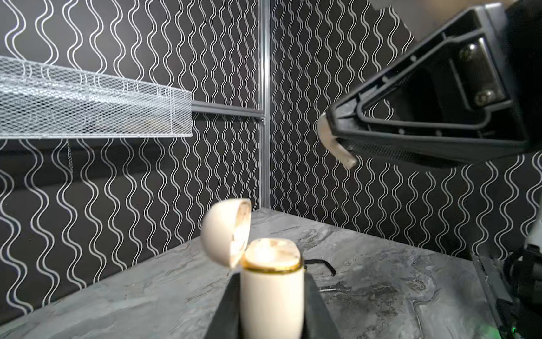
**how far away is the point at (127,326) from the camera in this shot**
38.0 cm.

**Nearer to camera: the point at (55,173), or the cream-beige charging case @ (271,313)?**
The cream-beige charging case @ (271,313).

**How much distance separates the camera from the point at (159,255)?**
59.3 cm.

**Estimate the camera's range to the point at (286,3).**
84.4 cm.

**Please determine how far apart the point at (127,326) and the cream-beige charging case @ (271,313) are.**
45.6 cm.

